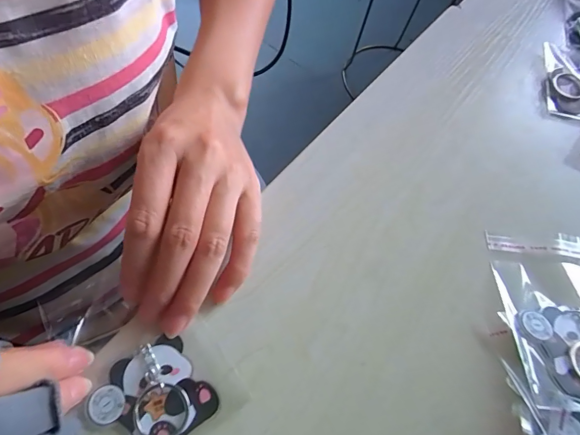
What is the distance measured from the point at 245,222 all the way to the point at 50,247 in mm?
145

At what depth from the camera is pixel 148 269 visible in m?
0.18

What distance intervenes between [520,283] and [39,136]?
0.28m

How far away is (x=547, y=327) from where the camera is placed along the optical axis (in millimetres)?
218

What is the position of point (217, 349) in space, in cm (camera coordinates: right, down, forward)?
(-3.8, 6.8, 19.2)

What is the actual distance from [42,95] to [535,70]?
35.1cm

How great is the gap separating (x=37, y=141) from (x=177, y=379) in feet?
0.45

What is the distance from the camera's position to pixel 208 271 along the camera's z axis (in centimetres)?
18.1

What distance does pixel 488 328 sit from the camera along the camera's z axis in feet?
0.72

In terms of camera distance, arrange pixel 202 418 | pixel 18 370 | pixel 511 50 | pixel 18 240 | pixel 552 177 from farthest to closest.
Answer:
pixel 511 50, pixel 552 177, pixel 18 240, pixel 202 418, pixel 18 370

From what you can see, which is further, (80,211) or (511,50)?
(511,50)

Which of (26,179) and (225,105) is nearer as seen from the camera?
(26,179)

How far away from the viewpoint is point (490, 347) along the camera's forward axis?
0.21 metres

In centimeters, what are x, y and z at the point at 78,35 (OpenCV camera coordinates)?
(-9.8, -8.4, 17.0)

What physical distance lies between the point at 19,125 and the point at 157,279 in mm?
99

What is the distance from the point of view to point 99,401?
172mm

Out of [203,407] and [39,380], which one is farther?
[203,407]

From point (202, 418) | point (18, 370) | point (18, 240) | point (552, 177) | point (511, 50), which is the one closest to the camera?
point (18, 370)

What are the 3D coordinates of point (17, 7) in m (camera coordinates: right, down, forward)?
(-0.115, -0.088, 0.153)

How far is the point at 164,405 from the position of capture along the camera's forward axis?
0.578 ft

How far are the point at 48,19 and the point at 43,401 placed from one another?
0.528 ft

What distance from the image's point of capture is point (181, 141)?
0.610 feet

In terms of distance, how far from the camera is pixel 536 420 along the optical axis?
7.55 inches
